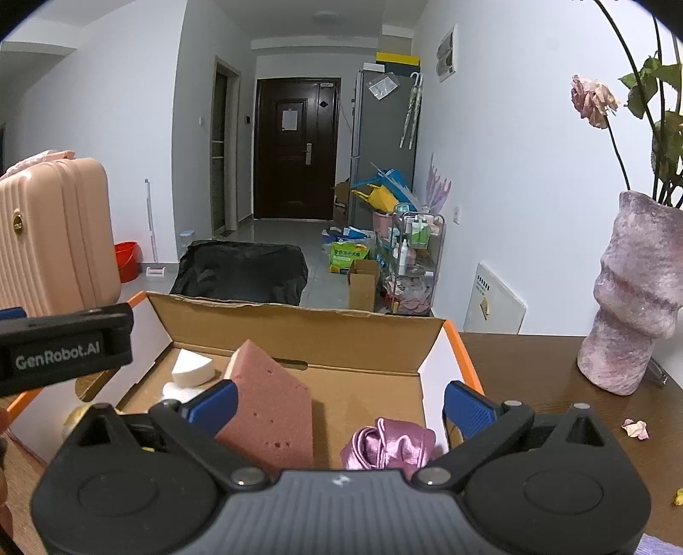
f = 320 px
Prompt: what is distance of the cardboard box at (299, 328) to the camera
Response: 12.0 in

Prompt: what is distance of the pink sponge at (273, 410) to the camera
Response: 7.9 in

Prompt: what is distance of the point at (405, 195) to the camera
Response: 78.1 in

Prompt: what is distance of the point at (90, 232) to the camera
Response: 11.6 in

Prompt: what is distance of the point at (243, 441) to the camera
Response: 6.4 in

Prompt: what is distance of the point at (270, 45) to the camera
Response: 120.5 in

